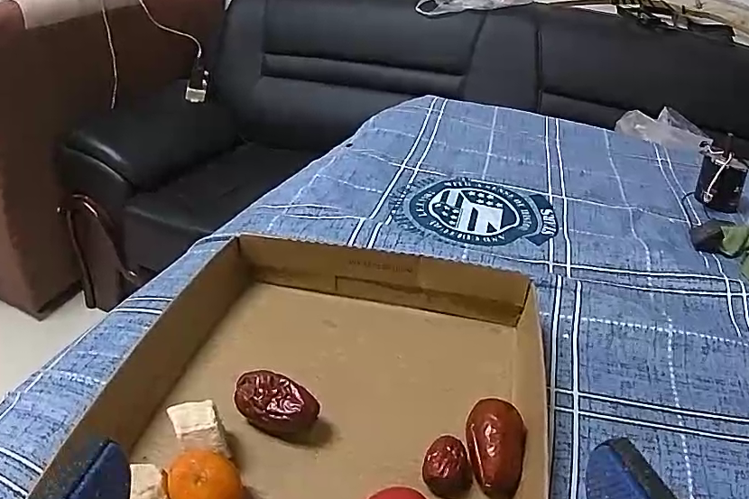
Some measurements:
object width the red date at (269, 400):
30 millimetres
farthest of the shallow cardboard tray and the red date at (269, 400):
The shallow cardboard tray
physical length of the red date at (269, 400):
43 millimetres
